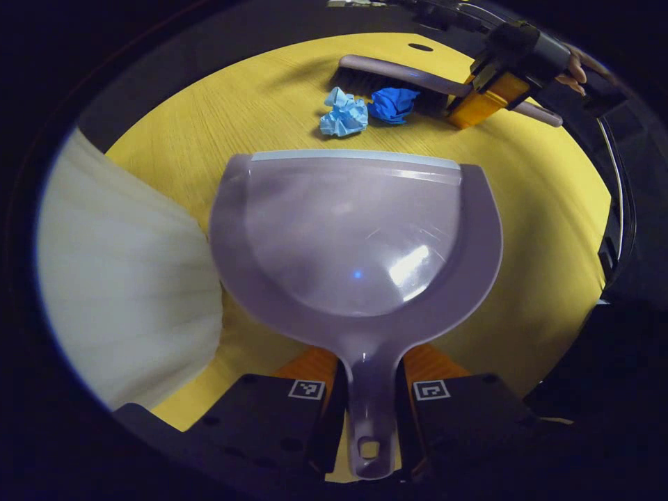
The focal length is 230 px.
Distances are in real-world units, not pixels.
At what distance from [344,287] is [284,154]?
0.128m

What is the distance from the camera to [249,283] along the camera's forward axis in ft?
0.465

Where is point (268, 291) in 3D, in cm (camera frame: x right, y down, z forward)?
(-4.6, 3.2, 14.7)

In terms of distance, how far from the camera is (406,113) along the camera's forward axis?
0.575 feet

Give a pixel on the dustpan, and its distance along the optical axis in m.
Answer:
(355, 236), 0.161 m

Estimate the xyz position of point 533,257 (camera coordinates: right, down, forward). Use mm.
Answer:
(214, 7, 170)

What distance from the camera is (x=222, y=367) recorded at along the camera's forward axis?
0.171 m

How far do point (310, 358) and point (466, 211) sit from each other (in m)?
0.170

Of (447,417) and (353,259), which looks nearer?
(447,417)

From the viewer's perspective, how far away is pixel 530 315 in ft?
0.530

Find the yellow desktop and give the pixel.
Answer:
[536, 229]

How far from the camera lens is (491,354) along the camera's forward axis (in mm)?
159

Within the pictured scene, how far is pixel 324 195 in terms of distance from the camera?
6.45 inches

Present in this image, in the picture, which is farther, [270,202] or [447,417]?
[270,202]

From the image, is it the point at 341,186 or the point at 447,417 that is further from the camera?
the point at 341,186

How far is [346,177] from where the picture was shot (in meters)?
0.162

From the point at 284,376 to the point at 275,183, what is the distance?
15.1cm

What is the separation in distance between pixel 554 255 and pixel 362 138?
0.894 ft

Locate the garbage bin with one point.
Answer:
[126, 278]

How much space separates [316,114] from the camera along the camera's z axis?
191mm
